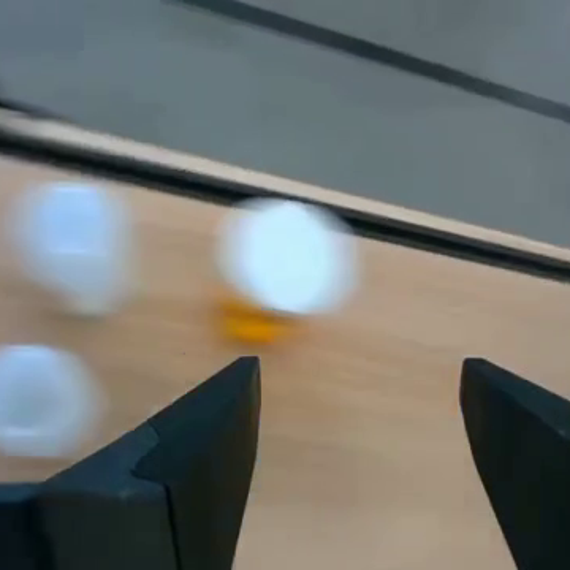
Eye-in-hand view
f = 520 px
Someone directly behind the camera, looking where it looks, wants to face the white bottle @ column 75, row 224. Should they turn left or right? left
Someone faces the lens and wants the white cap @ column 288, row 263. Starting from the white bottle @ column 75, row 224, which way should they reach, their right or left? left
